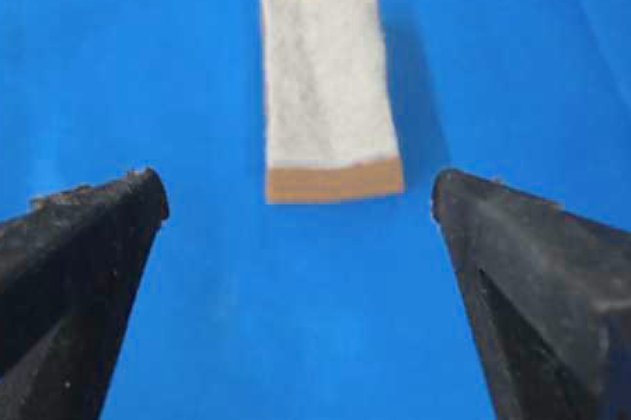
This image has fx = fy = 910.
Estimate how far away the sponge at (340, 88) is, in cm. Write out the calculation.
Physical span ~ 5.2 cm
Endpoints: (265, 94), (386, 85)
Span in pixels = sqrt((386 - 265)**2 + (94 - 85)**2) = 121 px
Depth = focal length * physical span / span in pixels = 910 * 5.2 / 121 = 39.1 cm
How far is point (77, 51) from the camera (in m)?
0.445
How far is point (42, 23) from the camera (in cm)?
45.7
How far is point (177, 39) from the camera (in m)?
0.447
